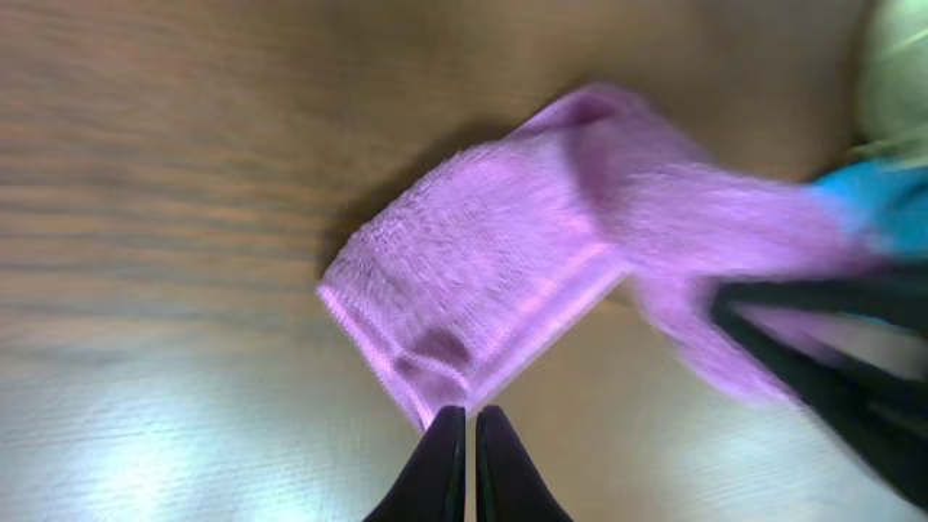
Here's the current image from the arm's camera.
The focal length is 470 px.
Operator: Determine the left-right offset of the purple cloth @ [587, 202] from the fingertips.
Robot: Should be 0.06m to the right.
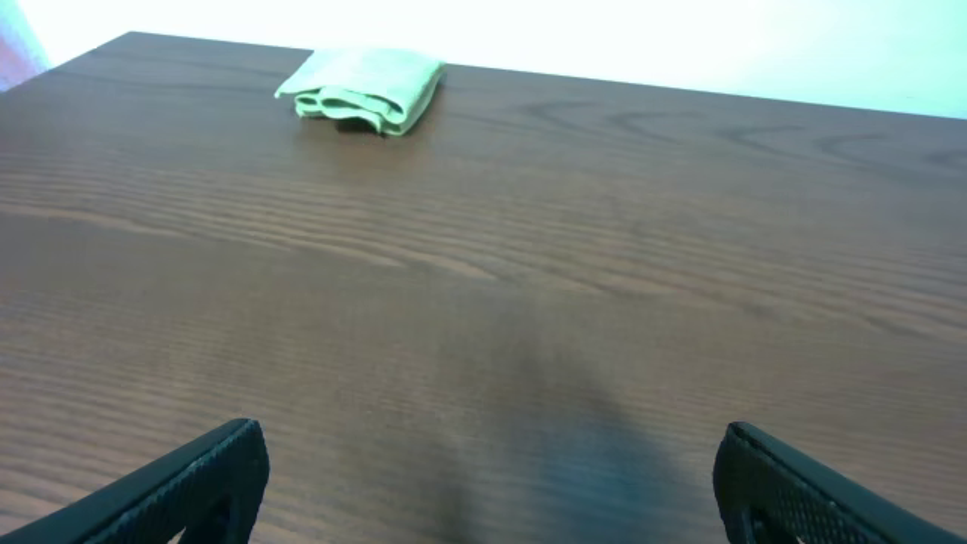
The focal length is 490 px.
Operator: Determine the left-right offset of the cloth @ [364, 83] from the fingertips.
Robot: Should be 0.11m to the left.
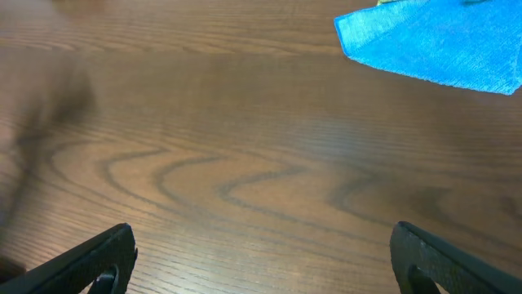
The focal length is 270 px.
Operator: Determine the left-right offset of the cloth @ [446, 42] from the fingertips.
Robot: Should be 0.24m to the right.
